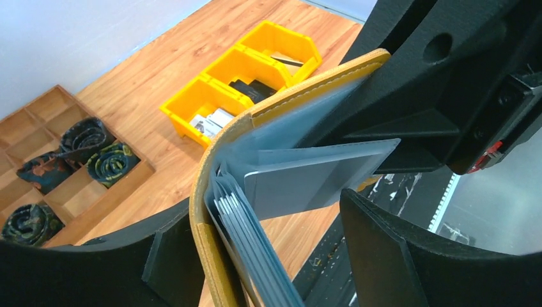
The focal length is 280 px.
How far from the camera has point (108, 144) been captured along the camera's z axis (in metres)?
0.552

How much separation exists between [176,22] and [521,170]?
957 mm

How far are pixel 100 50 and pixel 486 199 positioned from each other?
0.942 m

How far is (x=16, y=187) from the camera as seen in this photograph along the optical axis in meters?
0.535

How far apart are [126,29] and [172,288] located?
0.827 meters

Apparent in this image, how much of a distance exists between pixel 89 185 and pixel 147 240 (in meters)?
0.593

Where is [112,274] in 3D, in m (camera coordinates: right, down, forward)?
(-0.037, 0.027, 0.062)

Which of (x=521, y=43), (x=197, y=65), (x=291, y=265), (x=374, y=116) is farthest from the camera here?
(x=197, y=65)

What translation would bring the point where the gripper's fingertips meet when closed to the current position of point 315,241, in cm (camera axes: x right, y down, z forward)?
(7.1, 13.4, 34.5)

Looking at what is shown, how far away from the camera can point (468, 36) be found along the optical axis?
0.079 m

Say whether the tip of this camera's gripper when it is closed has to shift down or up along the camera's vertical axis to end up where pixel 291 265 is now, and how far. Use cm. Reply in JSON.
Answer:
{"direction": "down", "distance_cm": 16.8}

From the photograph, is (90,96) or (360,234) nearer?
(360,234)

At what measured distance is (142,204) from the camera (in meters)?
0.540

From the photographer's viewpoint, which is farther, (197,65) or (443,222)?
(197,65)

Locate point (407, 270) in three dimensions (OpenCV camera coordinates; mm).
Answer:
(33, 29, 70)

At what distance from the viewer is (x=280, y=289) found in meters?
0.079

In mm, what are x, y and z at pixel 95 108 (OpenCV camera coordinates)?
(-445, -118, 675)

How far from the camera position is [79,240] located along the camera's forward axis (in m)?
0.508

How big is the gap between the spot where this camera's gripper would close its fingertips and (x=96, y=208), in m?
0.490

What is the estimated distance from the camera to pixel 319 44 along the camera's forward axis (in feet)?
2.503

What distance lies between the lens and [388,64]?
98mm

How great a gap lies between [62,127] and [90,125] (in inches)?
4.67

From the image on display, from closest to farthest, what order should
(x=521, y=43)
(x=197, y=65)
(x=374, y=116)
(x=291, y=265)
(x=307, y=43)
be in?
(x=521, y=43)
(x=374, y=116)
(x=291, y=265)
(x=307, y=43)
(x=197, y=65)

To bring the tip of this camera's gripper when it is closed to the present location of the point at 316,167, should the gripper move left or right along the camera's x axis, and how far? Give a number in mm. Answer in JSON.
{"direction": "right", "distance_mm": 18}

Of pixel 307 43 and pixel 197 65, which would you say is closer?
pixel 307 43

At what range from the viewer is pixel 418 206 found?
51.6 cm
